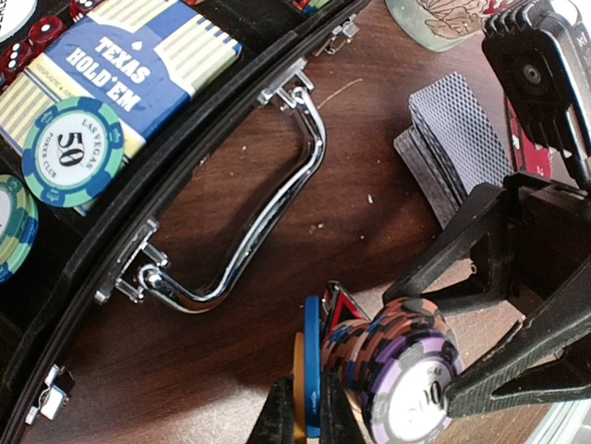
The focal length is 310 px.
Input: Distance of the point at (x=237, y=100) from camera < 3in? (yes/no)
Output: No.
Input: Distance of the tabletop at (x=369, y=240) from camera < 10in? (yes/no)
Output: Yes.
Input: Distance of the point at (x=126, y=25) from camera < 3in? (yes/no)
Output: No.
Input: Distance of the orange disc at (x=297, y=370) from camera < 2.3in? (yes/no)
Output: No.
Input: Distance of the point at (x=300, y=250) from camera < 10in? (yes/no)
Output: Yes.
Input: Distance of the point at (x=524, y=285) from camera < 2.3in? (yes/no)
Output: No.
